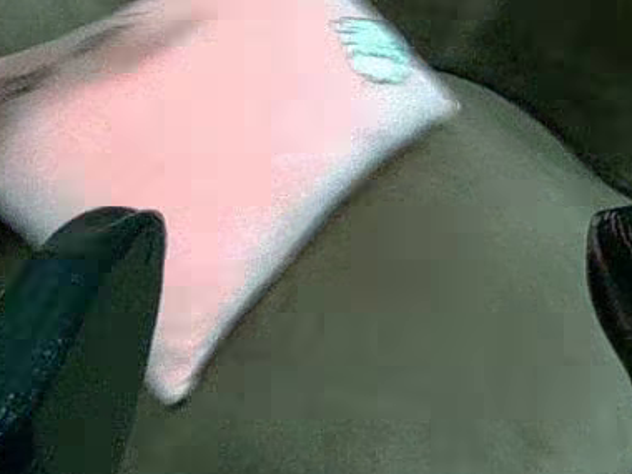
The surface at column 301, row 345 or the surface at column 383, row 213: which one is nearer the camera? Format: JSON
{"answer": "surface at column 301, row 345"}
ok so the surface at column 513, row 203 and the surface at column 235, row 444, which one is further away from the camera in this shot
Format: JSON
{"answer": "surface at column 513, row 203"}
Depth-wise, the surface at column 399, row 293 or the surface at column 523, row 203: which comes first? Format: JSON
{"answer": "surface at column 399, row 293"}
